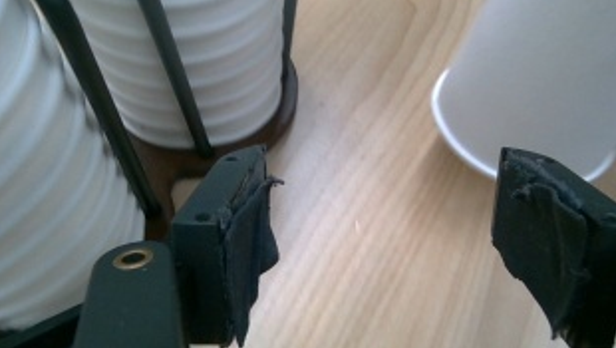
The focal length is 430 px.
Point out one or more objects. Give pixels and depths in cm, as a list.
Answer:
- held cup (575, 44): 13.8 cm

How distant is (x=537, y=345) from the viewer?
0.184m

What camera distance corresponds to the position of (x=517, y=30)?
0.503 ft

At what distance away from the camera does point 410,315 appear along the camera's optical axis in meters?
0.188

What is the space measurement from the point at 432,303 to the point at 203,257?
0.146 m

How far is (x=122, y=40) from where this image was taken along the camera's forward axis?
157 mm

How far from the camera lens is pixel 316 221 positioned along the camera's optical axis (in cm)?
20.9

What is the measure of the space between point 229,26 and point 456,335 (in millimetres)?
158

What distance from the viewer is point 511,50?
158 millimetres

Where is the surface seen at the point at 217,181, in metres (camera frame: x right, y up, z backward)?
(-0.017, -0.002, -0.086)

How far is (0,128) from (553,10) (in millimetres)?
162

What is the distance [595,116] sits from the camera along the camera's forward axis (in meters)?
0.156

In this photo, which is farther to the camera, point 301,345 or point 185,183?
point 185,183

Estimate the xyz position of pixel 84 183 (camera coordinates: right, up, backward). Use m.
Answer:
(-0.068, -0.003, -0.136)

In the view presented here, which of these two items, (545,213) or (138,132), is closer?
(545,213)

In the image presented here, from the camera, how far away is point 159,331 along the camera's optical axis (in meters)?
0.056

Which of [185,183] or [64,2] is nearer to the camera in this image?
[64,2]

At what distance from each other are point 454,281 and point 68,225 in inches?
6.21
